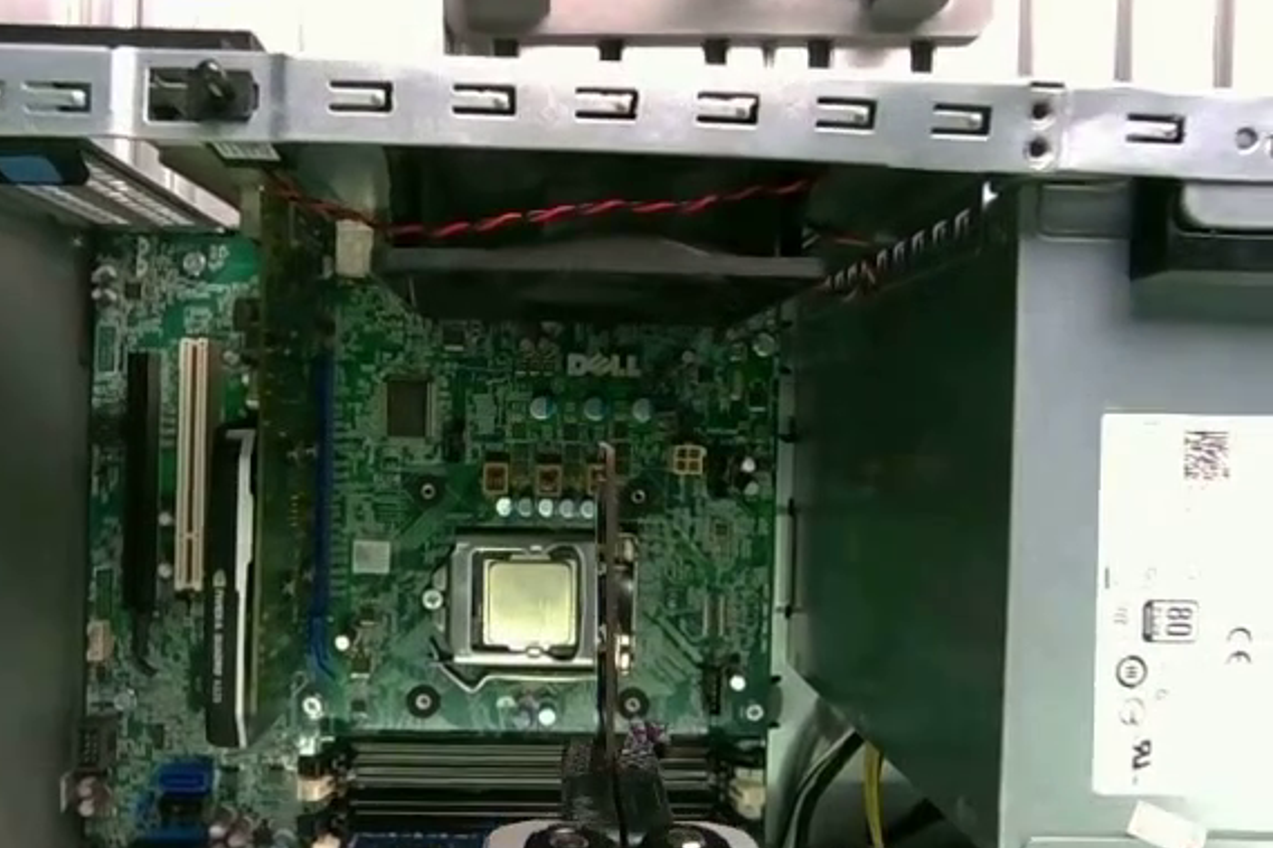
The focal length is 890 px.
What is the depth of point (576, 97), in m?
0.159
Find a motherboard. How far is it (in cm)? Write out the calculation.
Location: (345, 486)
Edge pixels: (90, 565), (771, 598)
Apparent span = √((771 - 90)² + (598 - 565)²) = 682 px
True span ≈ 24.3 cm
Depth = focal length × true span / apparent span = 890 × 24.3 / 682 = 31.7 cm
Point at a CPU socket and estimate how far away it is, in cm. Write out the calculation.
Location: (520, 587)
Edge pixels: (522, 533), (522, 667)
Apparent span = 667 - 533 = 134 px
True span ≈ 4.8 cm
Depth = focal length × true span / apparent span = 890 × 4.8 / 134 = 31.9 cm
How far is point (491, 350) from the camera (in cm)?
31.7
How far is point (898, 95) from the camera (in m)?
0.161
